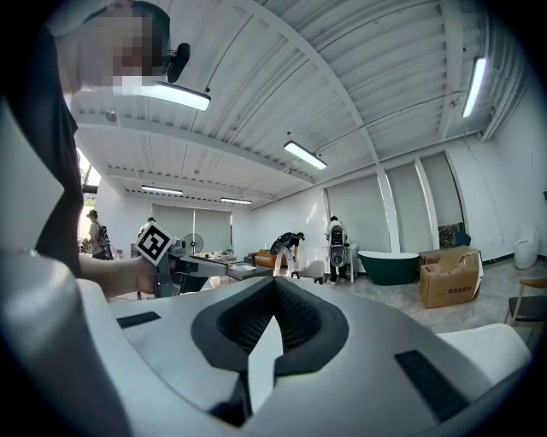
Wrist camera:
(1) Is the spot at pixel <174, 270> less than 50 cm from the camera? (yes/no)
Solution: yes
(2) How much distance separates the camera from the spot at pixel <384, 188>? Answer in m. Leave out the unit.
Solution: 2.633
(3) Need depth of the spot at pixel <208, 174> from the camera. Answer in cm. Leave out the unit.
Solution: 331.8
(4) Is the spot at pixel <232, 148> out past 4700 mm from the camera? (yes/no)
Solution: no
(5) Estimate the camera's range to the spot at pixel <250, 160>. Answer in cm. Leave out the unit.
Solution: 253.1
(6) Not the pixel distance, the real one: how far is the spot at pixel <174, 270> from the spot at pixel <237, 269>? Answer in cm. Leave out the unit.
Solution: 168.2
